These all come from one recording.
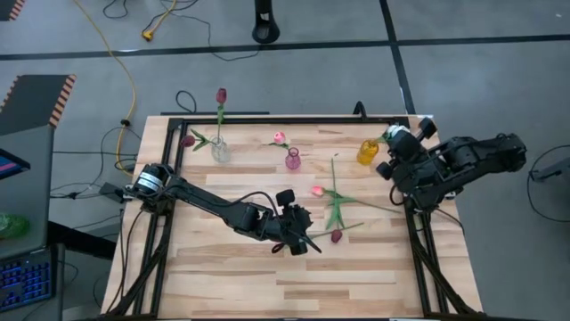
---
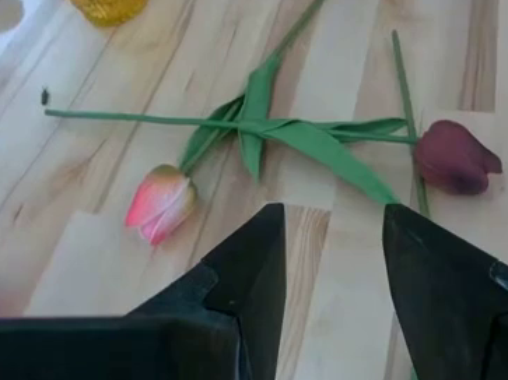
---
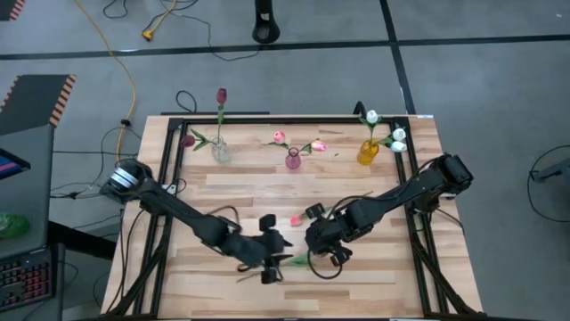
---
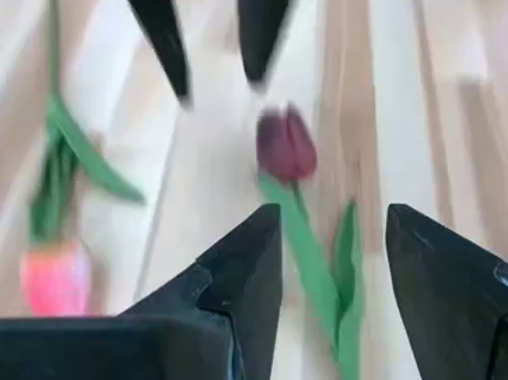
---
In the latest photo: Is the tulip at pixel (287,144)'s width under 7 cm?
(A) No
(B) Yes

B

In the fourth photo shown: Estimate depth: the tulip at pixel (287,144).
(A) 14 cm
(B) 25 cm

B

